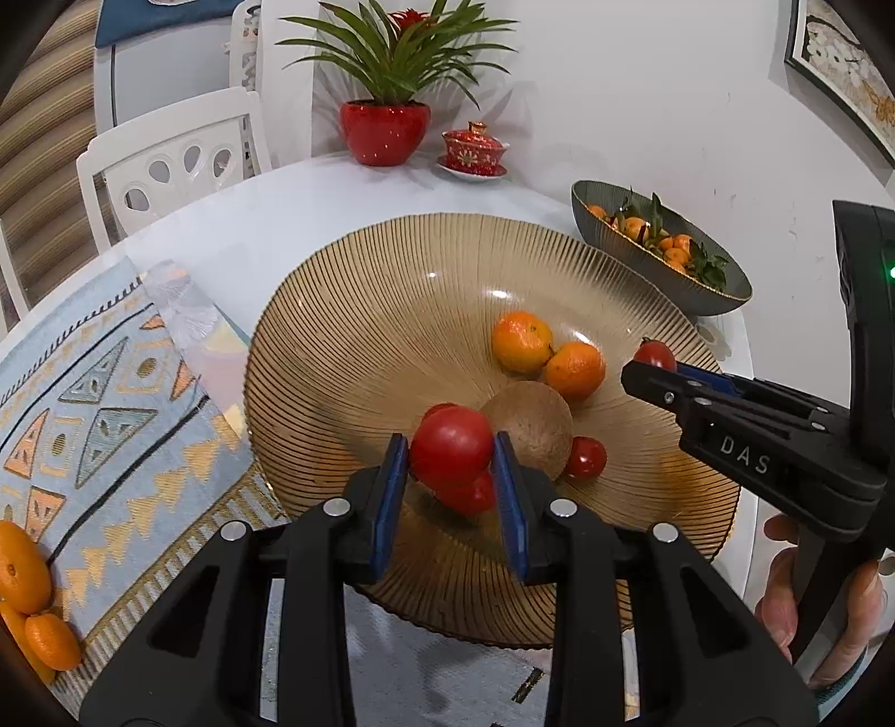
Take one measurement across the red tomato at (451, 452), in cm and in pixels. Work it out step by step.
Real size ≈ 2.7 cm
Edges: (441, 409), (459, 486)
Apparent size = √((459 − 441)² + (486 − 409)²) = 79 px
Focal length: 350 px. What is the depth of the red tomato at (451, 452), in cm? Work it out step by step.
Depth = focal length × real size / apparent size = 350 × 2.7 / 79 = 12.0 cm
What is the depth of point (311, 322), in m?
0.18
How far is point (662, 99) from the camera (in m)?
0.33
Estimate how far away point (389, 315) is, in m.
0.23
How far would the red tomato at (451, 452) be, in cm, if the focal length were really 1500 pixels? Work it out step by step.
Depth = focal length × real size / apparent size = 1500 × 2.7 / 79 = 51.3 cm
